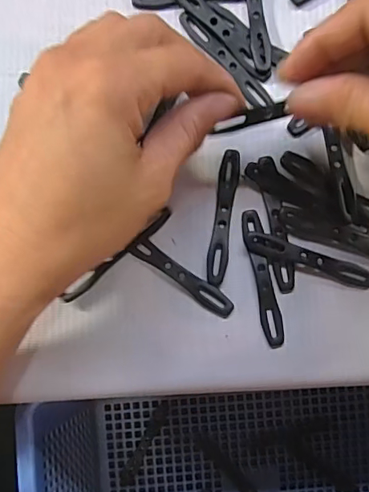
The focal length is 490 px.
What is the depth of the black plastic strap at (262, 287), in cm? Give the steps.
Opposite edges: (248, 209), (277, 348)
Physical size ≈ 7.1 cm
Apparent size = √((277 - 248)² + (348 - 209)²) = 142 px
Distance = focal length × physical size / apparent size = 490 × 7.1 / 142 = 24.5 cm
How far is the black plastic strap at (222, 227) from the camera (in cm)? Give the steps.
Opposite edges: (232, 150), (213, 285)
Physical size ≈ 6.9 cm
Apparent size = √((232 - 213)² + (285 - 150)²) = 136 px
Distance = focal length × physical size / apparent size = 490 × 6.9 / 136 = 24.9 cm
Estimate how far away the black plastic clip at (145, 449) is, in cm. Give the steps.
Opposite edges: (168, 400), (122, 487)
Physical size ≈ 7.9 cm
Apparent size = √((168 - 122)² + (487 - 400)²) = 98 px
Distance = focal length × physical size / apparent size = 490 × 7.9 / 98 = 39.5 cm
